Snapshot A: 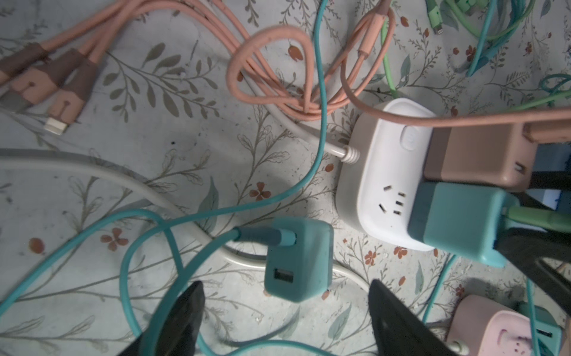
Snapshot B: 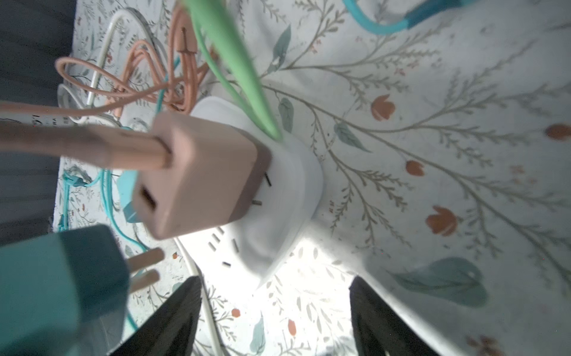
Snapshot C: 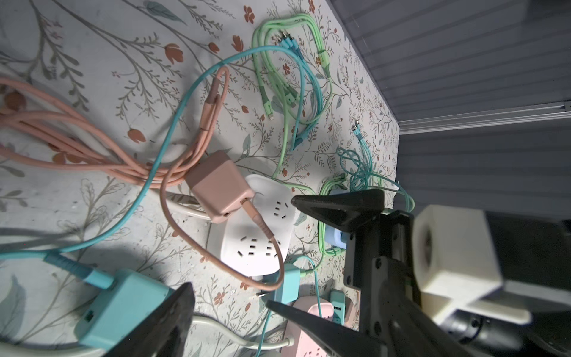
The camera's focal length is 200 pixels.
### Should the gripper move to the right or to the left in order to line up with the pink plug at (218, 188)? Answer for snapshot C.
left

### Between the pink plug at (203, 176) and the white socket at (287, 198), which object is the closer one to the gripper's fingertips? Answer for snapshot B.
the white socket

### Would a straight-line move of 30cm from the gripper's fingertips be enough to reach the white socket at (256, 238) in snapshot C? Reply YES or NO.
YES

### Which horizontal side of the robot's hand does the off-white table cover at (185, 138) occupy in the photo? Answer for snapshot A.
left

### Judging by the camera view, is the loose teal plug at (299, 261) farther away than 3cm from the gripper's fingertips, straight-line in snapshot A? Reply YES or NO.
NO

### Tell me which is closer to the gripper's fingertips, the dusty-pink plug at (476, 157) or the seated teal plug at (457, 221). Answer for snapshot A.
the seated teal plug

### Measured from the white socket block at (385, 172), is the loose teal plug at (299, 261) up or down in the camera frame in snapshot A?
down

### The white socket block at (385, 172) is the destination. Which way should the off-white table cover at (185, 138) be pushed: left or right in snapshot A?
right

